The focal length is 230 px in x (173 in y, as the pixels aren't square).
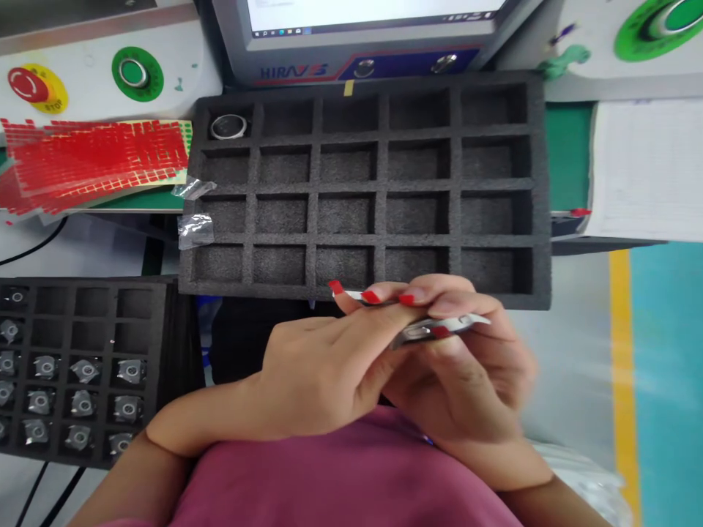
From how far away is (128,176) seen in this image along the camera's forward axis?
0.212 metres

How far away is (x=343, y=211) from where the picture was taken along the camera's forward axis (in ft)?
0.901

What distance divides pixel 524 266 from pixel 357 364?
0.798ft

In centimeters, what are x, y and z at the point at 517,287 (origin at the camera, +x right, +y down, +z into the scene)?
(14.8, 3.1, 30.2)

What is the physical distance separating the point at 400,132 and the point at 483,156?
0.093 meters

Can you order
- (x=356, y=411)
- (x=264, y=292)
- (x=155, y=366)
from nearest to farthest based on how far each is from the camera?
(x=356, y=411), (x=264, y=292), (x=155, y=366)

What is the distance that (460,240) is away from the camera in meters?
0.278

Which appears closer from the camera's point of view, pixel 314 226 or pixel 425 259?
pixel 314 226

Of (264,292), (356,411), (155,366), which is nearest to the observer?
(356,411)

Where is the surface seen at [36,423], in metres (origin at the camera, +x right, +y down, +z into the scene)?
(-0.464, 0.333, 0.212)

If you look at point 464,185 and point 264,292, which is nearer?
point 264,292

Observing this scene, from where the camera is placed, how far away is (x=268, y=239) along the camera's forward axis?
9.25 inches

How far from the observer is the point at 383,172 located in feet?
0.880

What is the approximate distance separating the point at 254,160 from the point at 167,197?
0.449ft

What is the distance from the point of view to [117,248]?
52.8cm

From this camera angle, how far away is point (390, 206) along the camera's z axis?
28.7 cm

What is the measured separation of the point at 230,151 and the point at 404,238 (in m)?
0.228

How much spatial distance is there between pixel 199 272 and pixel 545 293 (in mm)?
342

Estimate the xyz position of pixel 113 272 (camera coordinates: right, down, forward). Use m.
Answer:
(-0.730, 0.039, 0.534)

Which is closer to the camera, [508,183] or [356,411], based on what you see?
[356,411]

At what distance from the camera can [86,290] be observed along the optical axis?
0.797 feet

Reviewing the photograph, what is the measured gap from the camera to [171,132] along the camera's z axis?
0.756 ft

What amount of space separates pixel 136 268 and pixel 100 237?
0.183 meters
